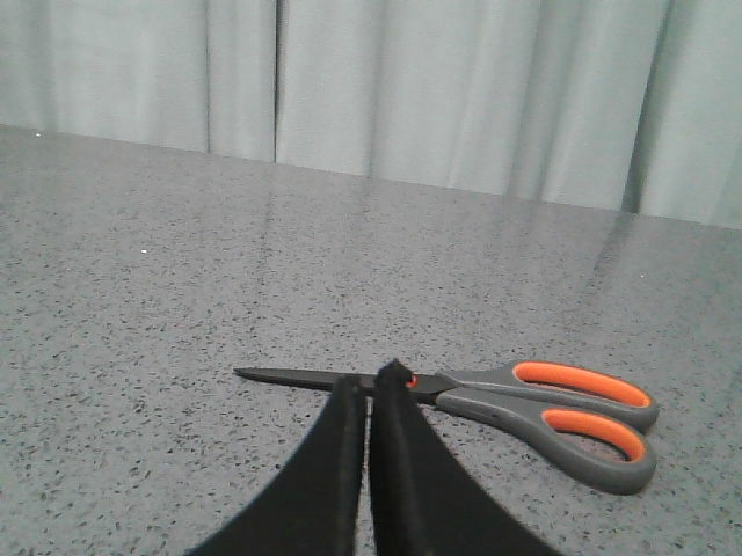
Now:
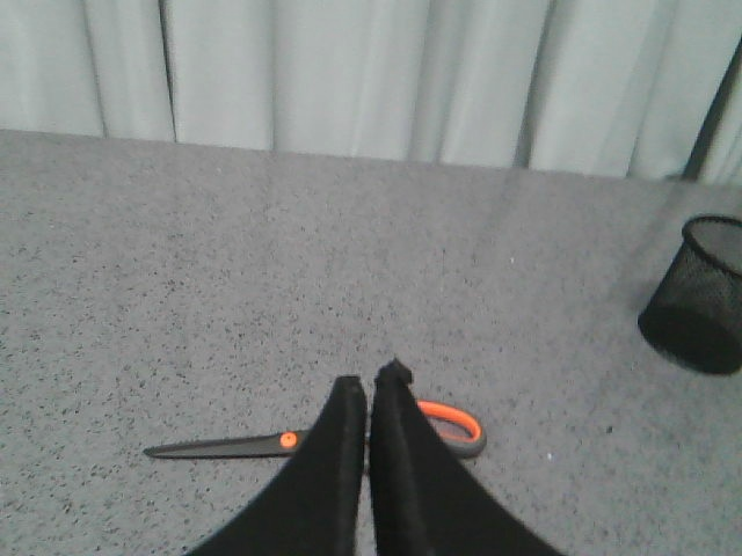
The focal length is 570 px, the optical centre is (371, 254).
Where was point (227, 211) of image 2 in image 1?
[325, 209]
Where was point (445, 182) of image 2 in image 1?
[551, 214]
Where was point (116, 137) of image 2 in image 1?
[218, 154]
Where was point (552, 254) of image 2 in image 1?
[687, 275]
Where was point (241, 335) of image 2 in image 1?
[344, 295]
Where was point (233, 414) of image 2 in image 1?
[337, 355]
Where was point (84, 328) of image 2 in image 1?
[176, 270]
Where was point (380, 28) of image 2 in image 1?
[489, 52]
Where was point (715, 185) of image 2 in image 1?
out of view
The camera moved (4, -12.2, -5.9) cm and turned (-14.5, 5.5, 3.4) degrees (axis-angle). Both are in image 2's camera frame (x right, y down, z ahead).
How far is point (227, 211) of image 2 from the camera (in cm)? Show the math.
Same point in image 1: (325, 209)
Lens distortion: small
Corrected for the turn = (325, 209) rotated by (14.5, -5.5, -3.4) degrees = (258, 61)
Parallax in y = 61 - 211 = -150 px
Pixels from centre = 61 - 254 = -193 px
Depth = (focal length * move down - pixels from centre * move ahead) / parallax = (570 * (-12.2) - (-193) * (-5.9)) / (-150) = (-6954 - 1138.7) / (-150) = -8092.7 / (-150) = 54.0 cm
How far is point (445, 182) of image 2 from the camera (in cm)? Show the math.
Same point in image 1: (551, 214)
Lens distortion: small
Corrected for the turn = (551, 214) rotated by (14.5, -5.5, -3.4) degrees = (493, 57)
Parallax in y = 57 - 182 = -125 px
Pixels from centre = 57 - 254 = -197 px
Depth = (focal length * move down - pixels from centre * move ahead) / parallax = (570 * (-12.2) - (-197) * (-5.9)) / (-125) = (-6954 - 1162.3) / (-125) = -8116.3 / (-125) = 64.9 cm
